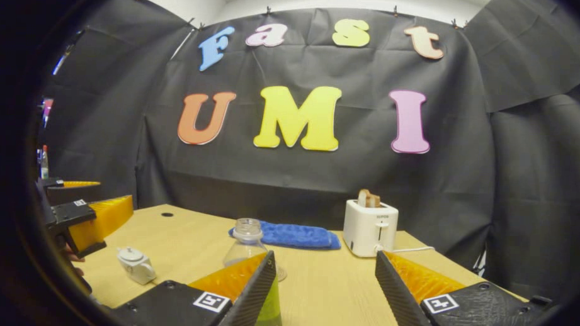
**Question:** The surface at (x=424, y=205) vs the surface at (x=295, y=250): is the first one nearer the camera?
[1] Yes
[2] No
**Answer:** [2]

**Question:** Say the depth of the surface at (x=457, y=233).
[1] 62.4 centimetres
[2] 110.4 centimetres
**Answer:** [1]

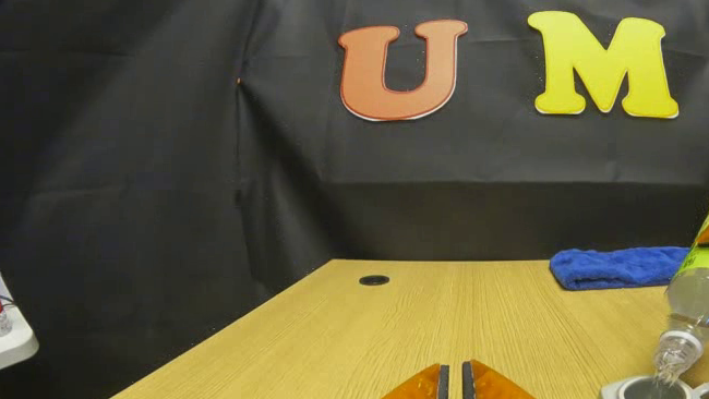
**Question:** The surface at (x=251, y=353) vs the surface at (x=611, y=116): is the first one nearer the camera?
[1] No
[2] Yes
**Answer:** [2]

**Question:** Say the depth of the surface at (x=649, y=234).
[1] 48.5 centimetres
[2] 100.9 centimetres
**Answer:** [1]

